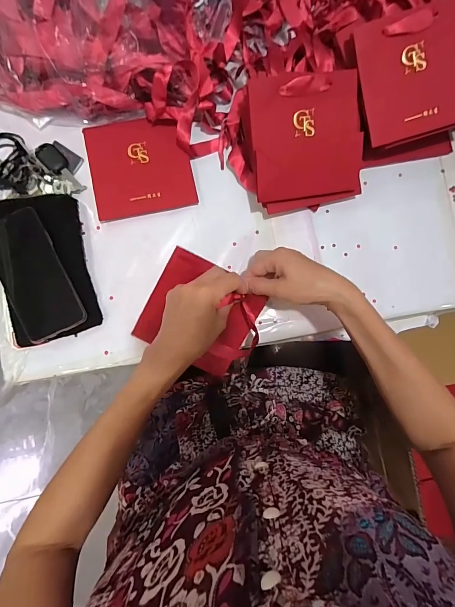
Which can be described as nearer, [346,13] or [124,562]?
[124,562]

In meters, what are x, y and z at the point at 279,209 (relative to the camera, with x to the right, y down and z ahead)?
(0.074, -0.131, 0.454)

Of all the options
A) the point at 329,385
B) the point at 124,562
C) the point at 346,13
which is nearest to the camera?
the point at 124,562

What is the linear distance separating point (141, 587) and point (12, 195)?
0.484 meters

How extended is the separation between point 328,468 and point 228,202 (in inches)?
14.14

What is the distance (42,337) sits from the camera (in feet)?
1.390

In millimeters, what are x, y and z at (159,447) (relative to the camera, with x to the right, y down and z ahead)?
(-93, 197, 444)

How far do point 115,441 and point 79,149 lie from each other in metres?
0.399

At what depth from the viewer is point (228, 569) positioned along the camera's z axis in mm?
201

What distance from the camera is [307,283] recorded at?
357 millimetres

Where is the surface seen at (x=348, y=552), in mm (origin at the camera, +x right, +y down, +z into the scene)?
(78, 160, 208)

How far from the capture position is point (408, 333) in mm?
933

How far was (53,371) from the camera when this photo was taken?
1.452ft

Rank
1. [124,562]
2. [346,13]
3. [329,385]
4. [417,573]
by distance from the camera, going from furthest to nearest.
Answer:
[329,385]
[346,13]
[124,562]
[417,573]

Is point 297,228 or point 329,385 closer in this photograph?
point 297,228

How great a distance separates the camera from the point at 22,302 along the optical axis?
0.421m

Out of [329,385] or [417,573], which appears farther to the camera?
[329,385]

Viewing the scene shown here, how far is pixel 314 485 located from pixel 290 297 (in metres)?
0.189

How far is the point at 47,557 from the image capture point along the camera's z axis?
27.1 centimetres

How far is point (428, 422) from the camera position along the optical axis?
0.353 meters

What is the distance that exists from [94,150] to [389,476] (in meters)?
0.783

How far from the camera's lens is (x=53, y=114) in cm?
45.9

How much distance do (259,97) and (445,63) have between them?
24.2 centimetres
